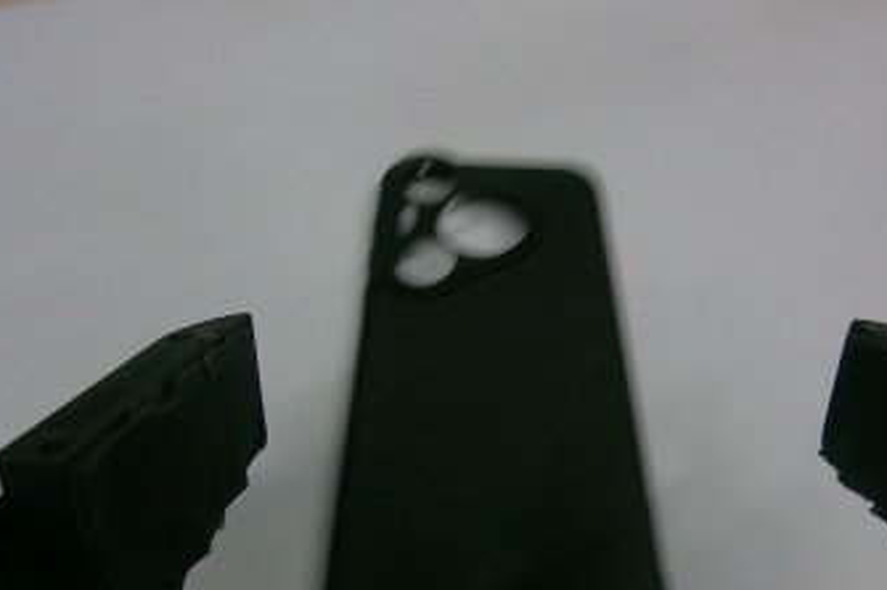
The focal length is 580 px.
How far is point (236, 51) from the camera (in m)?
0.251
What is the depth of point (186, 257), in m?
0.186
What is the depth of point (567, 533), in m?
0.135
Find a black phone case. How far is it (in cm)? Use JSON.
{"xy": [496, 535], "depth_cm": 13.3}
